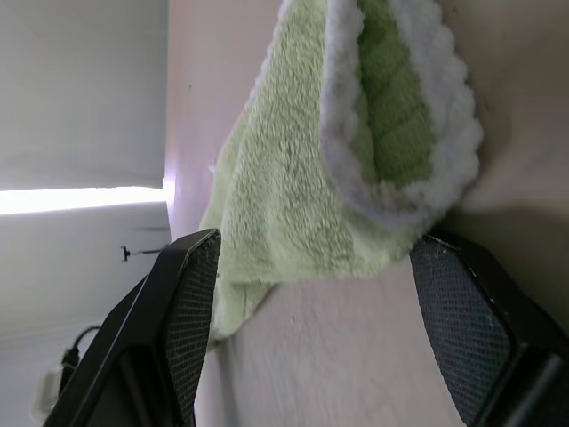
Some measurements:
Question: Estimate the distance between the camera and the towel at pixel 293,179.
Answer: The depth is 10.2 centimeters.

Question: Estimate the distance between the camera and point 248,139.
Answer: The depth is 12.1 centimeters.

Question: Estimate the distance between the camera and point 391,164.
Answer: The depth is 8.3 centimeters.

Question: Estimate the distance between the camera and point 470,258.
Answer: The depth is 7.1 centimeters.

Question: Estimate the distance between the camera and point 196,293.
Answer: The depth is 7.9 centimeters.

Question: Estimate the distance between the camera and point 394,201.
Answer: The depth is 7.8 centimeters.

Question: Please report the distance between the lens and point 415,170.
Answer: Depth: 7.9 centimeters.

